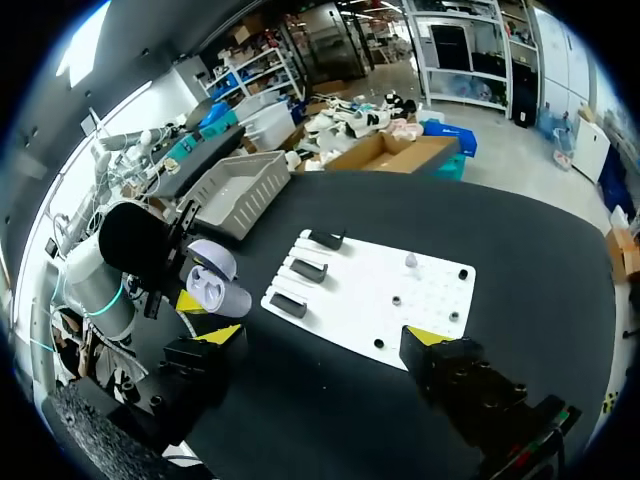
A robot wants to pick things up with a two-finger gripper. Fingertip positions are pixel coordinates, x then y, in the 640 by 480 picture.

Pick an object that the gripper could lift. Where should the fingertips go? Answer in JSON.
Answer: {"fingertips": [[306, 287], [318, 264]]}

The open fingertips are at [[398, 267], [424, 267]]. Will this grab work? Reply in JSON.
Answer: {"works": true}

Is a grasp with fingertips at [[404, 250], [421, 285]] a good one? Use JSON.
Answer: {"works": true}

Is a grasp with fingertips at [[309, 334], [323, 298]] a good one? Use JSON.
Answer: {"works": false, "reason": "slips"}

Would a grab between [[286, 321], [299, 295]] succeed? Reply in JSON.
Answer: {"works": true}

